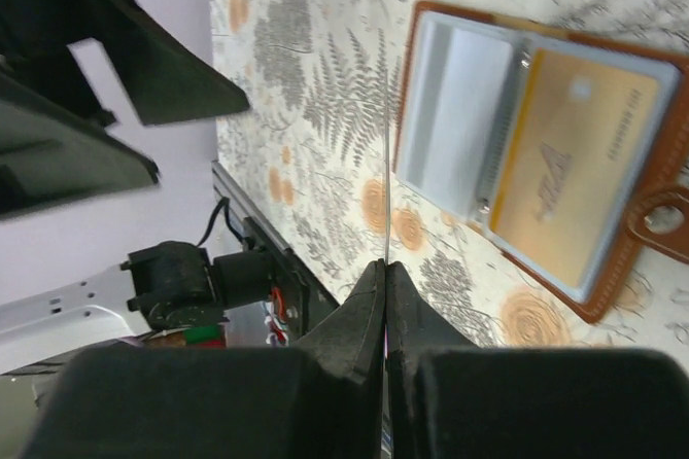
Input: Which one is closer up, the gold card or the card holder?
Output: the gold card
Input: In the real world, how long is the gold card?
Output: Roughly 3.4 inches.
